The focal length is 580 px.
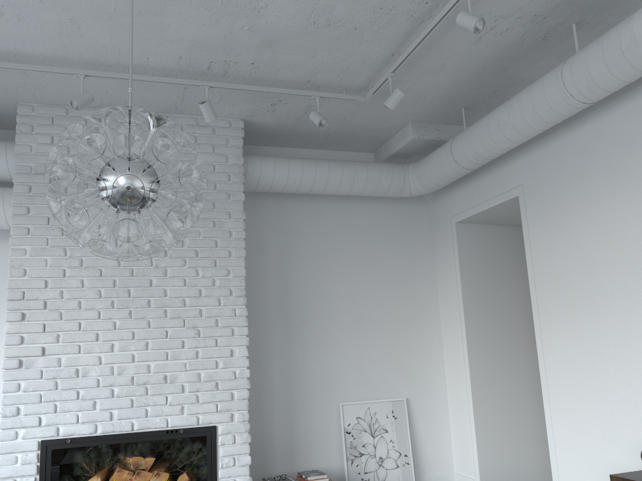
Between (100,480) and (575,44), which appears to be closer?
(575,44)

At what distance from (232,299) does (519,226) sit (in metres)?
2.90

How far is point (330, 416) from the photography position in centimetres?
509

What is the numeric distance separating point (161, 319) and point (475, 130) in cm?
269

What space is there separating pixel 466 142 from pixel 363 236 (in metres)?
1.49

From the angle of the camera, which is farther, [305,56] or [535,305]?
[535,305]

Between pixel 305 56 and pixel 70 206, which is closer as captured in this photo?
pixel 70 206

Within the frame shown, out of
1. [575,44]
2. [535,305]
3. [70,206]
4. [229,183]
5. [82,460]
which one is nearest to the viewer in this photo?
[70,206]

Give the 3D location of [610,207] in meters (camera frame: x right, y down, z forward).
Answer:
(1.81, -0.20, 3.65)

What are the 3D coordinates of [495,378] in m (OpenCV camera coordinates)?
(1.56, 1.23, 5.21)

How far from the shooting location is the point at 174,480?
160 inches

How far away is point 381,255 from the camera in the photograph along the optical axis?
18.2 ft

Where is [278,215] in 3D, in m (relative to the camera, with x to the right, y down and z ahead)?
(-0.39, -0.22, 5.31)

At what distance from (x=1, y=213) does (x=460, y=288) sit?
12.4ft

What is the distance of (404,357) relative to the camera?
5416 millimetres

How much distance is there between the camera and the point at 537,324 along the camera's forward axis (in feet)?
14.1

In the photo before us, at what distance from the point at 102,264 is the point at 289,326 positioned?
1705mm

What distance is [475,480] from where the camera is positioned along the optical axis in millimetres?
5037

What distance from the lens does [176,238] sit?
6.82 feet

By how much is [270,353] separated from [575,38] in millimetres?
3319

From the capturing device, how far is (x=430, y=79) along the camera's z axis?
13.8 ft

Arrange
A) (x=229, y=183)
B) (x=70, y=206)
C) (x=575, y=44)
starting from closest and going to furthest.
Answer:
1. (x=70, y=206)
2. (x=575, y=44)
3. (x=229, y=183)

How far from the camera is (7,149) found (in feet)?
14.0
